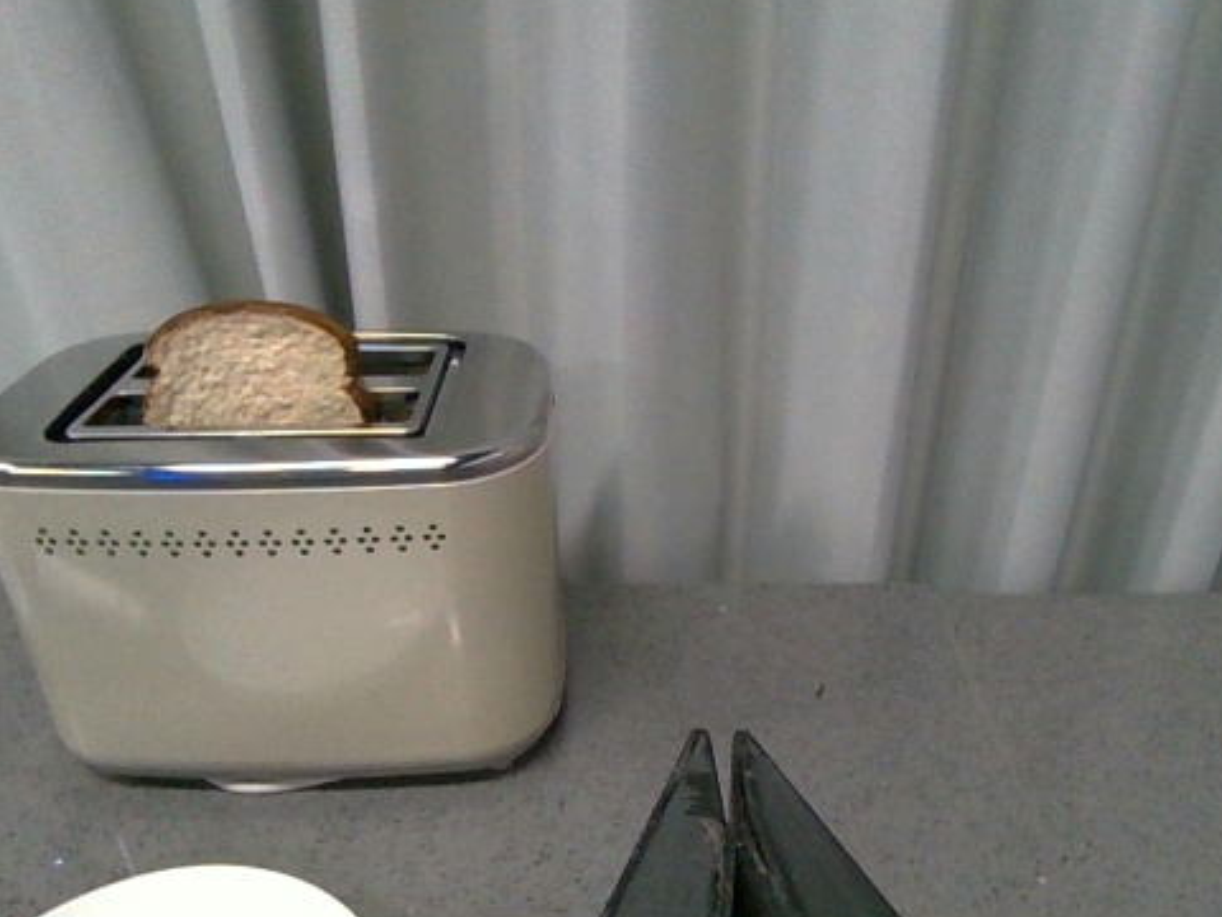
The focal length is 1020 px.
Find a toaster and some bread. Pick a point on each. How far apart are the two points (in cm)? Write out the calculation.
Toaster: at (283, 607), depth ≈ 43.0 cm
Bread: at (243, 362), depth ≈ 43.8 cm
Gap across the image ≈ 10.7 cm
Depth gap = 43.8 - 43.0 = 0.8 cm
Distance = sqrt(gap across the image^2 + depth gap^2) = sqrt(10.7^2 + 0.8^2) = 10.7 cm
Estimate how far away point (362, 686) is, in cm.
45.5
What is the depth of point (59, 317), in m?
0.57
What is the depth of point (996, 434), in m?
0.64
